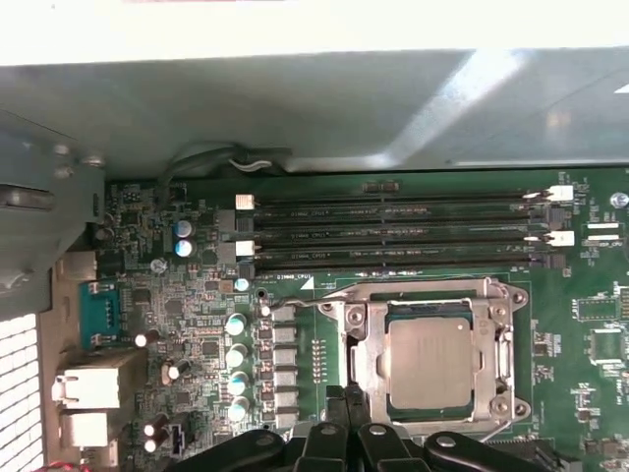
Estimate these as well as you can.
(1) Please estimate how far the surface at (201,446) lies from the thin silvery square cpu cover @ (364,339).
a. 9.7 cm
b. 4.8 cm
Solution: a. 9.7 cm
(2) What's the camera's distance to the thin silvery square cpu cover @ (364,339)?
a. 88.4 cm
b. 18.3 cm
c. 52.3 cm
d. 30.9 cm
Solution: b. 18.3 cm
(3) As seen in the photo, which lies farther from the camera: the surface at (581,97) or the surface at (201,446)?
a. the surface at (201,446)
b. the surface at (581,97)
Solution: a. the surface at (201,446)
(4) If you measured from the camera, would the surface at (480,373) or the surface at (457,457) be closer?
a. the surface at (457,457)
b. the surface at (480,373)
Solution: a. the surface at (457,457)
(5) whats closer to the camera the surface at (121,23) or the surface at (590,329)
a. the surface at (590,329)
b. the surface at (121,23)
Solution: b. the surface at (121,23)
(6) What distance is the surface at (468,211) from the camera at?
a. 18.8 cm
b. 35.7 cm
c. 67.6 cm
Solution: a. 18.8 cm
